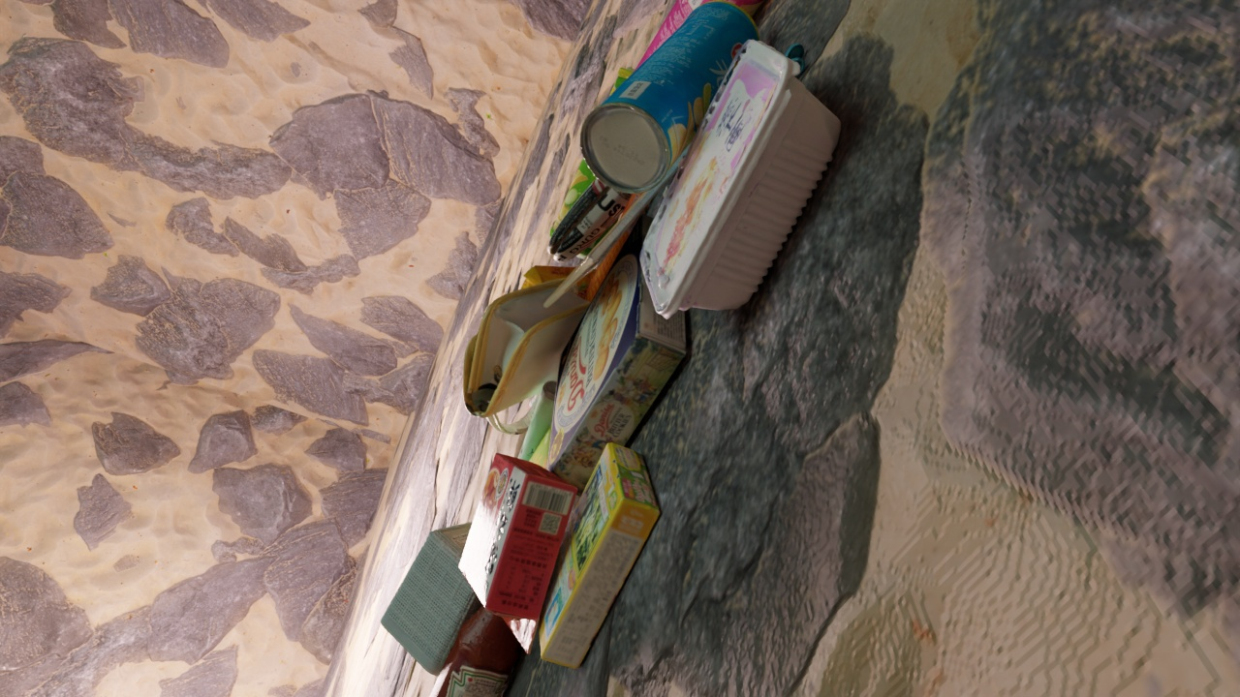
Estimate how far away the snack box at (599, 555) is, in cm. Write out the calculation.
Edge pixels: (643, 460), (541, 659)
Actual span parallel to the image plane ≈ 16.2 cm
Apparent span = √((643 − 541)² + (659 − 460)²) = 224 px
Focal length ≈ 890 px
Depth = focal length × actual span ÷ apparent span = 890 × 16.2 ÷ 224 = 64.4 cm
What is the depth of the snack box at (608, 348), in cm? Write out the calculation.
Edge pixels: (640, 238), (577, 486)
Actual span parallel to the image plane ≈ 22.0 cm
Apparent span = √((640 − 577)² + (486 − 238)²) = 256 px
Depth = focal length × actual span ÷ apparent span = 890 × 22.0 ÷ 256 = 76.5 cm
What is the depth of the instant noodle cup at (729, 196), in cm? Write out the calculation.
Edge pixels: (799, 64), (663, 318)
Actual span parallel to the image plane ≈ 19.0 cm
Apparent span = √((799 − 663)² + (318 − 64)²) = 288 px
Depth = focal length × actual span ÷ apparent span = 890 × 19.0 ÷ 288 = 58.7 cm
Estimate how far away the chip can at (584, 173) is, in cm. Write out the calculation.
Edge pixels: (631, 67), (550, 254)
Actual span parallel to the image plane ≈ 23.7 cm
Apparent span = √((631 − 550)² + (254 − 67)²) = 204 px
Depth = focal length × actual span ÷ apparent span = 890 × 23.7 ÷ 204 = 103.4 cm
